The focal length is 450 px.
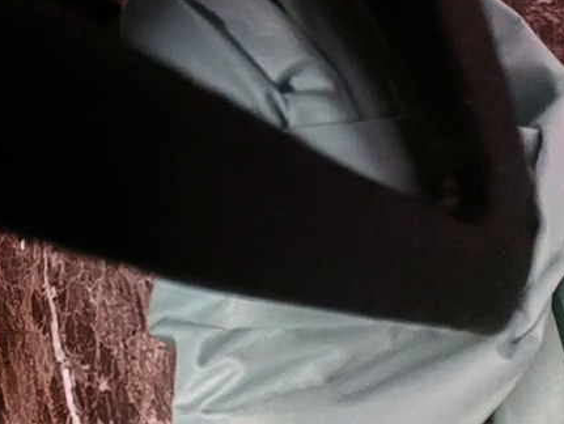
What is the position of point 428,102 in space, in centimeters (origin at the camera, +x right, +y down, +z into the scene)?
(1.5, -1.1, 4.4)

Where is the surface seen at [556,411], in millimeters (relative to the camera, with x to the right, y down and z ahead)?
(63, 47, 83)

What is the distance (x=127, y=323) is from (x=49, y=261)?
0.172 feet

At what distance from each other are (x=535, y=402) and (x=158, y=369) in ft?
0.36

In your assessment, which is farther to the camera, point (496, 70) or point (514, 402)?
point (514, 402)

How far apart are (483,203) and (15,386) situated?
0.20 meters

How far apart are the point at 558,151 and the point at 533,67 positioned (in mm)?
23

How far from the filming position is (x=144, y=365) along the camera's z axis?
140 millimetres

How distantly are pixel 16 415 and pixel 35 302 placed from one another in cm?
5.7

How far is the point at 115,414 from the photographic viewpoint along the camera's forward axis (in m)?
0.14

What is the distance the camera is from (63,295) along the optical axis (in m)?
0.16

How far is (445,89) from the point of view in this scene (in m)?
0.04

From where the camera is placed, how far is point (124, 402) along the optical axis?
141mm

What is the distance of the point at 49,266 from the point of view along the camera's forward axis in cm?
16.8

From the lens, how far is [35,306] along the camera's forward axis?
0.554 feet

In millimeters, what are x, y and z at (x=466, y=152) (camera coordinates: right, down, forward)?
(20, -6, 45)

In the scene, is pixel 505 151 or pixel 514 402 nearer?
pixel 505 151

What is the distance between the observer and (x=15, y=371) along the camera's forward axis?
0.17 m

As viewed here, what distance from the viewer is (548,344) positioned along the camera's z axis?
0.09 meters
